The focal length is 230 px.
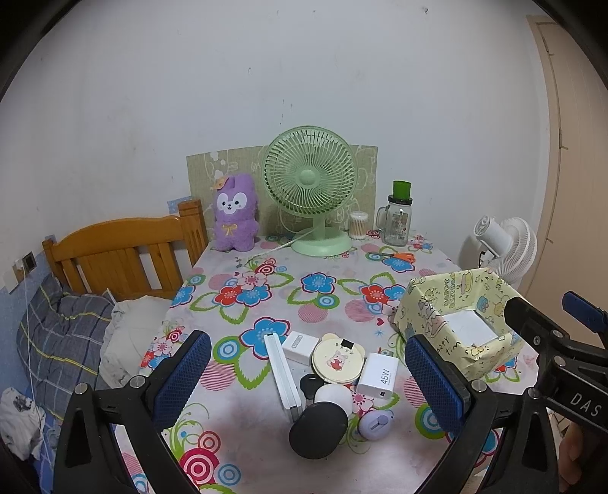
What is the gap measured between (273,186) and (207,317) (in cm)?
31.9

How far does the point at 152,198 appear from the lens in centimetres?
64.1

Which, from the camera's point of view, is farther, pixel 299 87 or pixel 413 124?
pixel 413 124

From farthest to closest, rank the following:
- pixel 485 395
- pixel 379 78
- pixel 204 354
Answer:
pixel 379 78
pixel 204 354
pixel 485 395

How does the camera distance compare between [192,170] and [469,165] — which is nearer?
[192,170]

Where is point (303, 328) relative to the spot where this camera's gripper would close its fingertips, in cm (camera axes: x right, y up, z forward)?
(-0.5, -6.9, 25.1)

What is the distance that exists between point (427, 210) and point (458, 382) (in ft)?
2.726

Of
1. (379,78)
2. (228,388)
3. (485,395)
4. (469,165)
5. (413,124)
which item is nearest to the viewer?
(485,395)

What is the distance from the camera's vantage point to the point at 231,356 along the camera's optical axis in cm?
32.7

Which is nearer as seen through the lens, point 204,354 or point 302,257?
point 204,354

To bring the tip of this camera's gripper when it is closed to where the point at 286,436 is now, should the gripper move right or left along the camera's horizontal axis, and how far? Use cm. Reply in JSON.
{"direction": "left", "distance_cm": 2.3}

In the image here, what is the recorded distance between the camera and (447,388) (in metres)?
0.066

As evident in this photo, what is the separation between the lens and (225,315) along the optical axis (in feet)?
1.347

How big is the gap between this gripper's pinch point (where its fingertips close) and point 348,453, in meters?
0.192

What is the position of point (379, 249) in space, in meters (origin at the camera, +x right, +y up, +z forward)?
(0.205, 0.045, 0.636)

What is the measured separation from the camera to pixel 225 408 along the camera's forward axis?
0.248 m

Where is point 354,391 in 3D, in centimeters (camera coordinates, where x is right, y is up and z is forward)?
(6.3, -16.6, 27.2)

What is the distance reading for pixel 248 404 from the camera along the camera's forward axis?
256 mm

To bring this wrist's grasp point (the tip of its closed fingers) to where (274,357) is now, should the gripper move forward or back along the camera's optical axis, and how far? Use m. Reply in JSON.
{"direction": "forward", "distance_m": 0.150}

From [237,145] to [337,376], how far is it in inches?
25.48

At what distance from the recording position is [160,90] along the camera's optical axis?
468 millimetres

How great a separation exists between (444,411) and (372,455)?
203 millimetres

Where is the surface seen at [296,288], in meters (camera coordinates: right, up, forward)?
(-0.020, -0.047, 0.483)

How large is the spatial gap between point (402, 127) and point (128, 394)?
2.721 ft

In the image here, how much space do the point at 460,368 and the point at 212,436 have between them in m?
0.301

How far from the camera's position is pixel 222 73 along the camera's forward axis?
48.4cm

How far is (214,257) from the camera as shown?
0.624 metres
